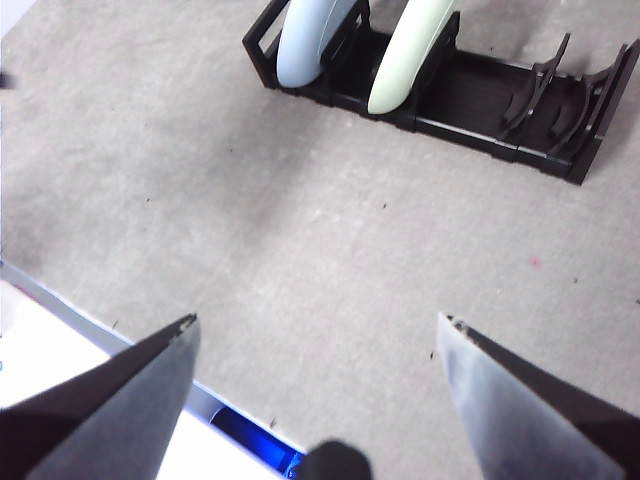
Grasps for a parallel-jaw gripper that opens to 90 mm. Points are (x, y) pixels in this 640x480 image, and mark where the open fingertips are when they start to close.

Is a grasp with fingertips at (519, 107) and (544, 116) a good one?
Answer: No

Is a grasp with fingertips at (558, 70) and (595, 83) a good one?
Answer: No

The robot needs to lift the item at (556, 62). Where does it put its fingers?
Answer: [[538, 69], [564, 77]]

